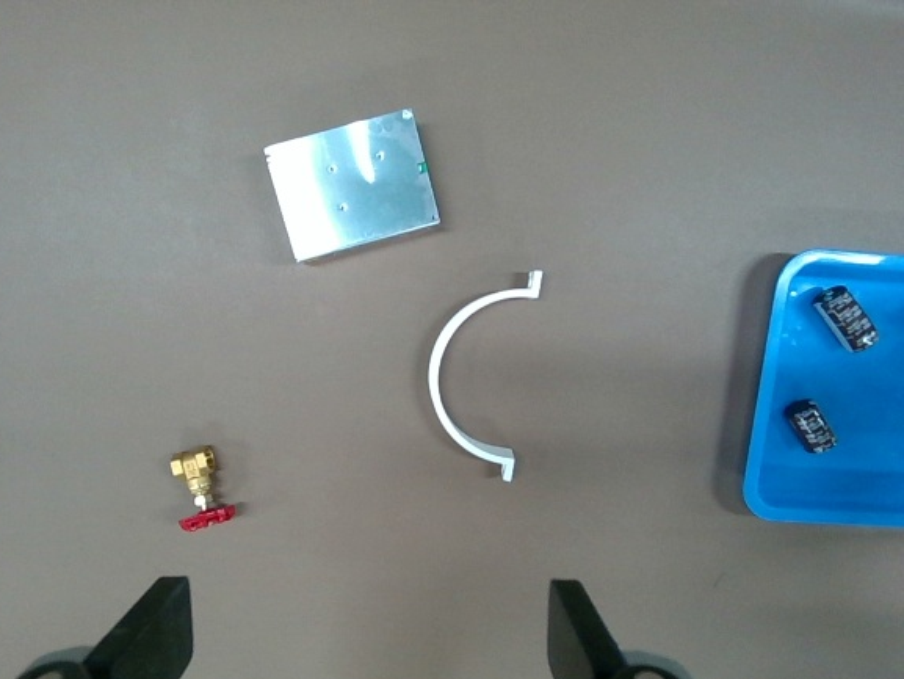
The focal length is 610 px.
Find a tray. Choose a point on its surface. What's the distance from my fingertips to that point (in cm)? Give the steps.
Where the fingertips would meet: at (369, 613), depth ≈ 16.4 cm
Tray: at (849, 485), depth ≈ 61.9 cm
Ahead = object depth − fingertip depth = 61.9 − 16.4 = 45.5 cm
Right of the fingertips ≈ 46.6 cm
Down from the fingertips ≈ 4.3 cm
Total distance = √(ahead² + right² + down²) = √(45.5² + 46.6² + 4.3²) = 65.3 cm
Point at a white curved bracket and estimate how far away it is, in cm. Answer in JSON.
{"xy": [491, 453], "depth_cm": 57.7}
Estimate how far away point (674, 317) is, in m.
0.589
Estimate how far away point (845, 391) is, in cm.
60.4
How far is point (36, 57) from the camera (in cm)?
52.5
